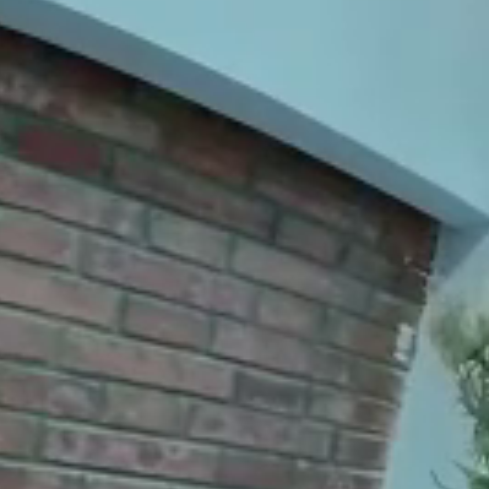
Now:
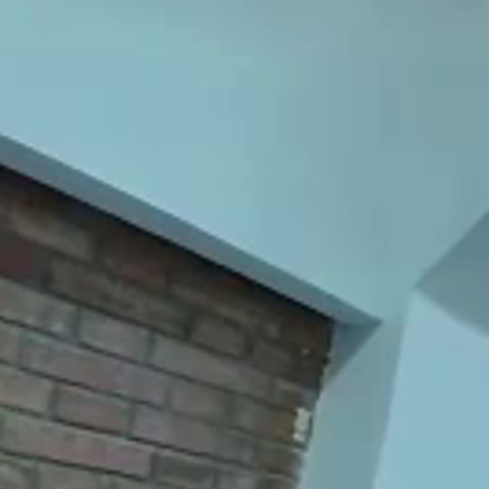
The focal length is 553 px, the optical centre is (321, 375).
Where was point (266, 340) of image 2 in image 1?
[363, 244]
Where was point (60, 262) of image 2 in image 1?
[125, 155]
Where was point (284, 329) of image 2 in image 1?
[384, 231]
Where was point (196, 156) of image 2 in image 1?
[277, 22]
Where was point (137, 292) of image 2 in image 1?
[215, 188]
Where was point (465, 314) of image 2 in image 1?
out of view
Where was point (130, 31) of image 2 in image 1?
out of view
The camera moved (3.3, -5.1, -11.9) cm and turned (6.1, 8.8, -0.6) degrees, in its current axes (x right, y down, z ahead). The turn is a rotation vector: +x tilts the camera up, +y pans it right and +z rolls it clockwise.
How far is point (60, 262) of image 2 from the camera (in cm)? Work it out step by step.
In image 1: (125, 155)
Lens distortion: too large to triangulate
Depth by eye ~ 75.6 cm
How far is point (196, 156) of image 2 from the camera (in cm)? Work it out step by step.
In image 1: (277, 22)
Lens distortion: too large to triangulate
Depth by eye ~ 75.2 cm
